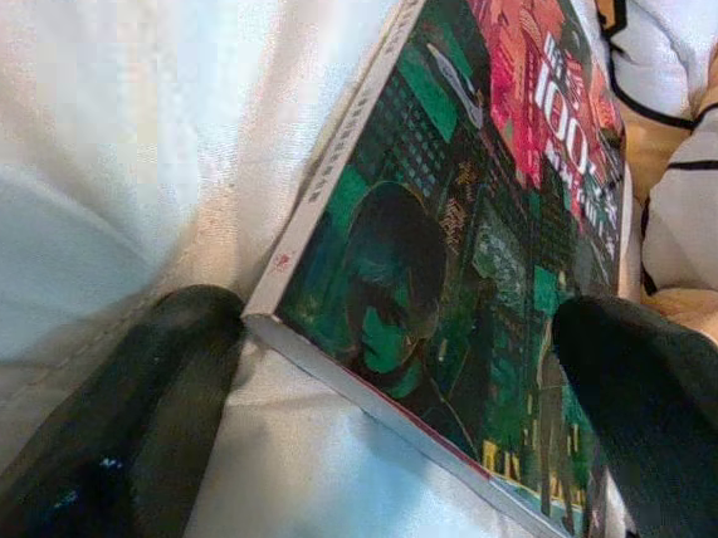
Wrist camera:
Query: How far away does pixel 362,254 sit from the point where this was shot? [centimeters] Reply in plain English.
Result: Pixel 362,254 appears at a camera distance of 9.5cm.
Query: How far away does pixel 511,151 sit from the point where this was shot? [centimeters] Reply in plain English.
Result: Pixel 511,151 appears at a camera distance of 15.8cm.
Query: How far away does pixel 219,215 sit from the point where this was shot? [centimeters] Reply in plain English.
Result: Pixel 219,215 appears at a camera distance of 9.6cm.
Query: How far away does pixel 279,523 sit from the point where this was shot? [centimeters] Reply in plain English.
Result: Pixel 279,523 appears at a camera distance of 9.0cm.
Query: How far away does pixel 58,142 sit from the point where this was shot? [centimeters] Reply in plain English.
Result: Pixel 58,142 appears at a camera distance of 7.1cm.
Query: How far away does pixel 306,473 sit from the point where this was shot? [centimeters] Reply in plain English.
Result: Pixel 306,473 appears at a camera distance of 9.6cm.
